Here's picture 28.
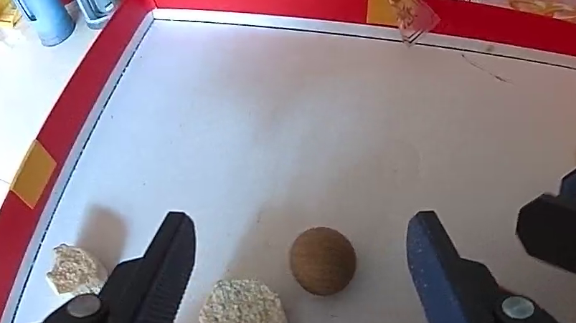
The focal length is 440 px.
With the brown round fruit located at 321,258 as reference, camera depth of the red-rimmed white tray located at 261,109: farther.
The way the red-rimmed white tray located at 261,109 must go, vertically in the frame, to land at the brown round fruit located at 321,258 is down.
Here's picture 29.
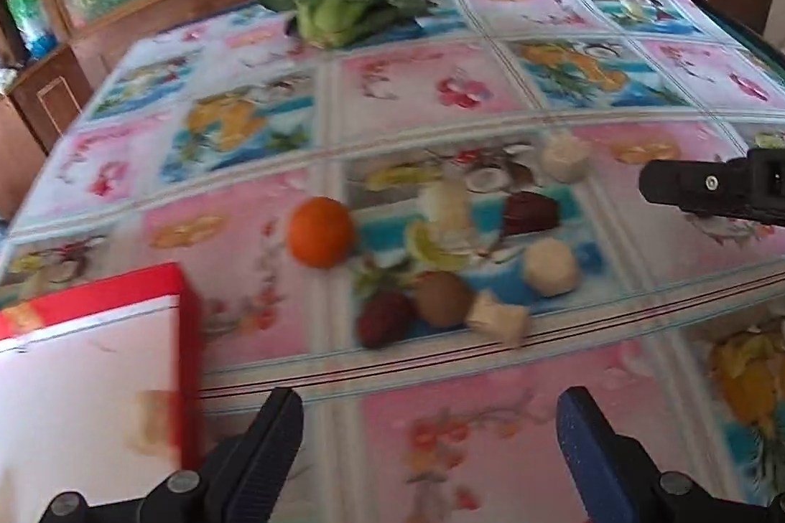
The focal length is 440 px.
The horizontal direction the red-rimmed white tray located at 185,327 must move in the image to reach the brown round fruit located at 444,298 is right.
